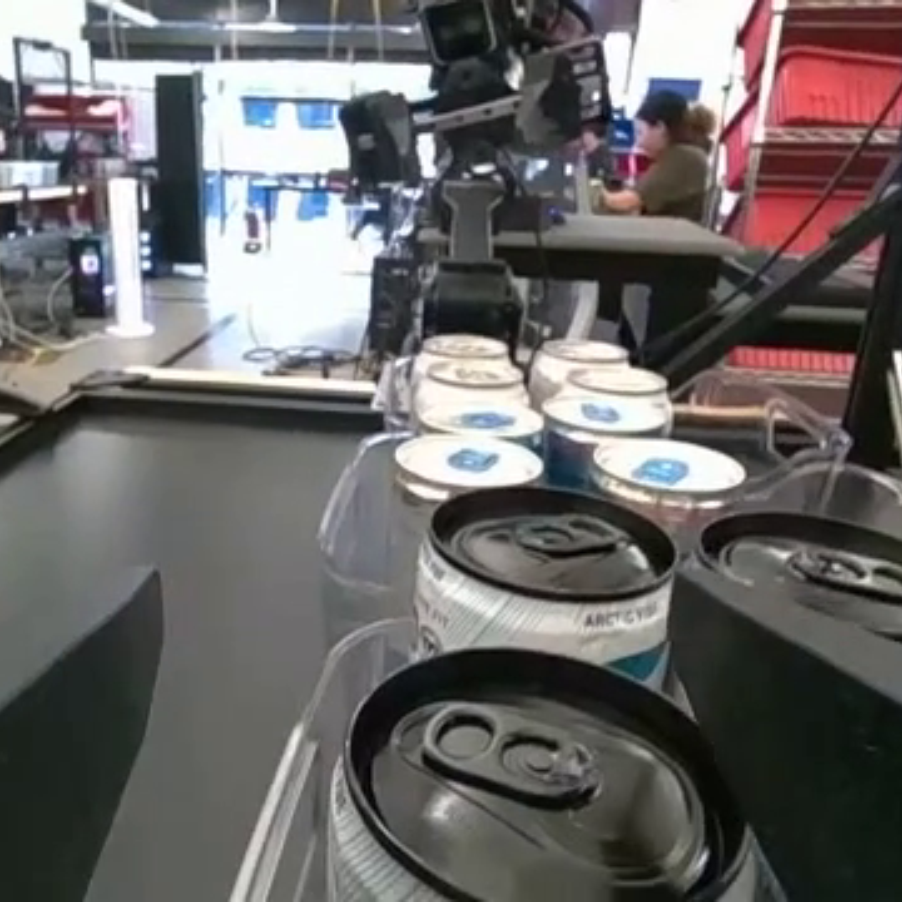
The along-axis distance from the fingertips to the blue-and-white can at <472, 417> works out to 0.219 m.
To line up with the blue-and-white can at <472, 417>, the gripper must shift right.
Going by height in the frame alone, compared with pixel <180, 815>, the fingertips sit higher.
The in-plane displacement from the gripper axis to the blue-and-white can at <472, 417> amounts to 0.034 m to the right and 0.041 m down.
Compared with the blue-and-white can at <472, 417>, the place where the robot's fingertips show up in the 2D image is lower.
